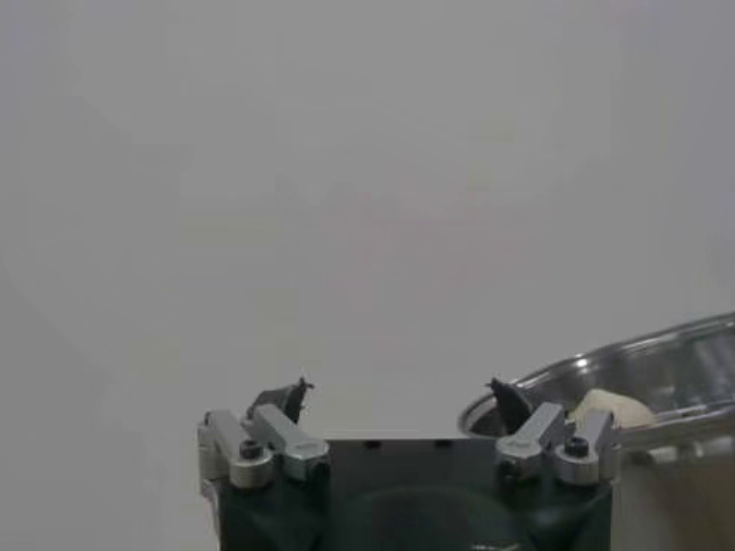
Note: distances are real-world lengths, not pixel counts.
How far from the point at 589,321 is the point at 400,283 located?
26.9 cm

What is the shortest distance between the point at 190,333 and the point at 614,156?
25.64 inches

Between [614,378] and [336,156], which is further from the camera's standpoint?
[336,156]

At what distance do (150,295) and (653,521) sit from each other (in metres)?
0.602

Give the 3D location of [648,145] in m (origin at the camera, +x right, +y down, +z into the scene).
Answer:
(0.422, -0.194, 0.729)

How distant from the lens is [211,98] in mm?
678

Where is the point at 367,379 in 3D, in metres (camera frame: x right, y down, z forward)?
(0.000, 0.138, 0.653)

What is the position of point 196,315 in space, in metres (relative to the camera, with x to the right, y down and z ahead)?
(-0.223, 0.052, 0.646)

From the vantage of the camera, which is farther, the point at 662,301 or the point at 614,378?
the point at 662,301

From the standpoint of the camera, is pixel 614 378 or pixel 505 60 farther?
pixel 505 60

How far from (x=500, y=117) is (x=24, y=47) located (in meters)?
0.662

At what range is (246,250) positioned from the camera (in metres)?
0.660

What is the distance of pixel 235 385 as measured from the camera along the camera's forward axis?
2.100 feet

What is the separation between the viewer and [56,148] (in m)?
0.652

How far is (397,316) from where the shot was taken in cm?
66.5

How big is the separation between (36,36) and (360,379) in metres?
0.635

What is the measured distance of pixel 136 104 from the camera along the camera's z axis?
668 mm

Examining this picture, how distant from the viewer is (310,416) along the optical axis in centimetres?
64.3

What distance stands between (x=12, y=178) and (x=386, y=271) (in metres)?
0.506

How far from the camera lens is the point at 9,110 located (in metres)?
0.652

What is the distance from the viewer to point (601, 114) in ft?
2.389
